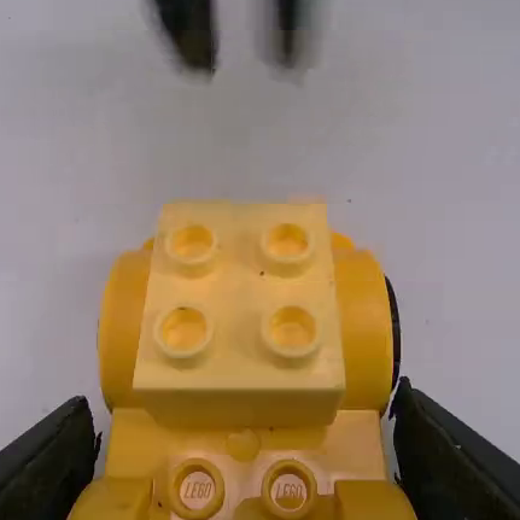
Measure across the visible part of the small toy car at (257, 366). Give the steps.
Real size ≈ 5.4 cm
Endpoints: (100, 366), (397, 366)
Apparent size = 397 − 100 = 297 px
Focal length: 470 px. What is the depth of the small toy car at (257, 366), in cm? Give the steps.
Depth = focal length × real size ÷ apparent size = 470 × 5.4 ÷ 297 = 8.5 cm
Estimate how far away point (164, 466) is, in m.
0.081
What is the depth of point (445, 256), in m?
0.132
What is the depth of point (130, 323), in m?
0.086
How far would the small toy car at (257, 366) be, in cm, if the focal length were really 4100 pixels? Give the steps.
Depth = focal length × real size ÷ apparent size = 4100 × 5.4 ÷ 297 = 74.5 cm
